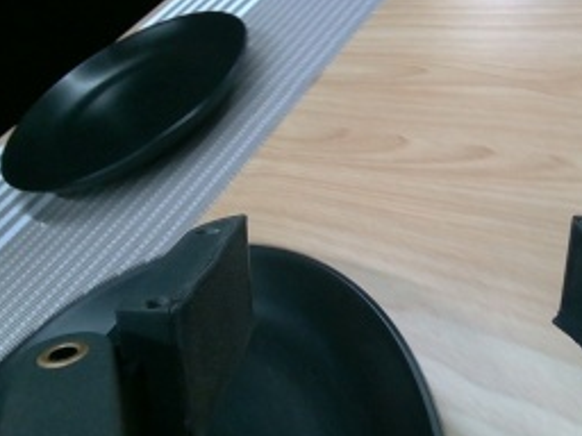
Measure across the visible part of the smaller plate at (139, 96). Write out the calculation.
Physical size: about 20.5 cm
Edge pixels: (6, 177), (246, 33)
Apparent size = sqrt((246 - 6)^2 + (177 - 33)^2) = 280 px
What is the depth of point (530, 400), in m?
0.168
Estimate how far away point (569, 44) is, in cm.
28.1
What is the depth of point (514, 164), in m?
0.237
